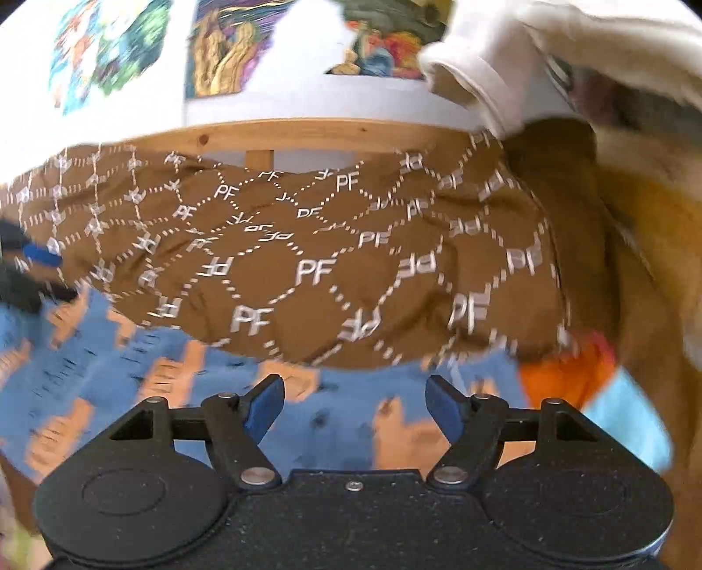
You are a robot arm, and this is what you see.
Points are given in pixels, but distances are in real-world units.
distance from the spot at column 257, row 174 to the spot at column 139, row 133	36.0 centimeters
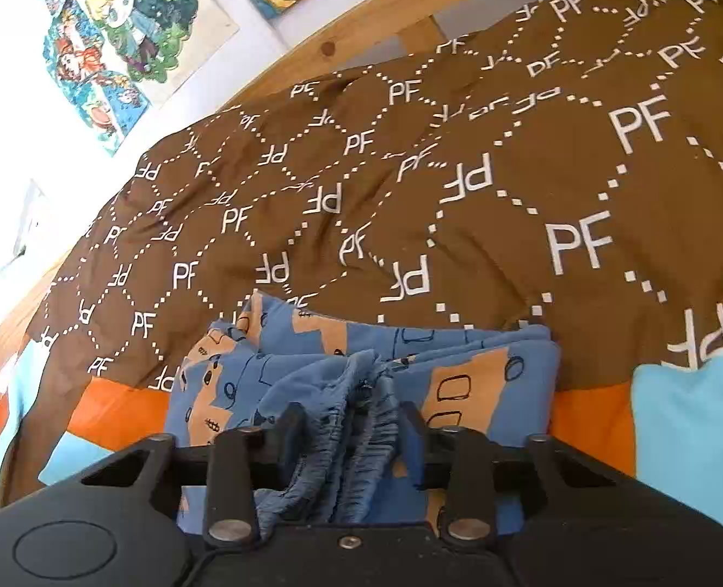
distance from the spot at column 13, row 220 to the spot at column 7, row 209	8.3 centimeters
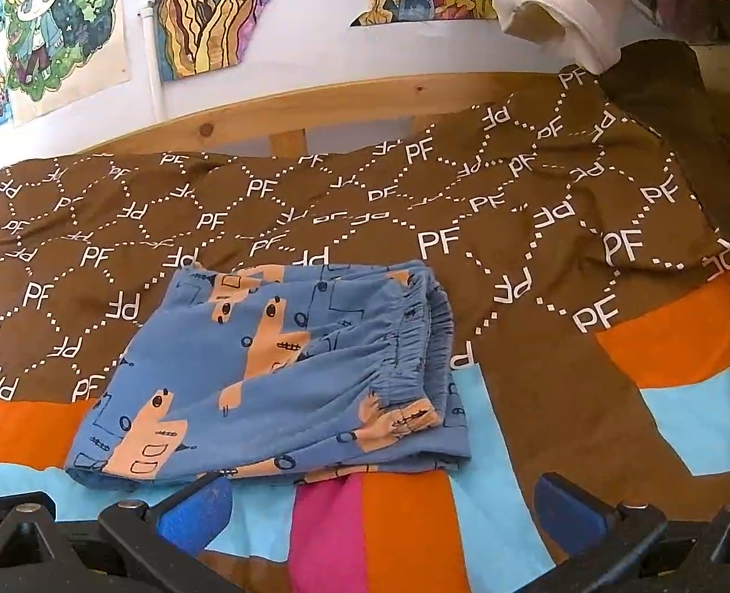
distance from the spot at column 307, row 381 to the spot at column 650, row 558	20.1 centimeters
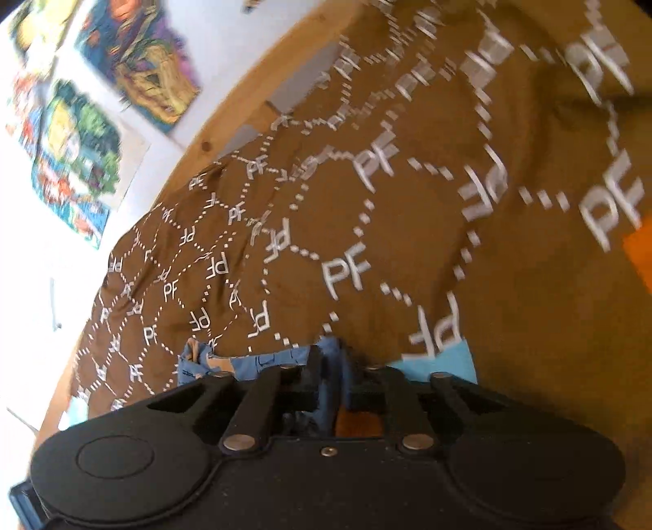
distance from the spot at column 495, row 103 to the spot at column 345, row 185	11.0 centimeters
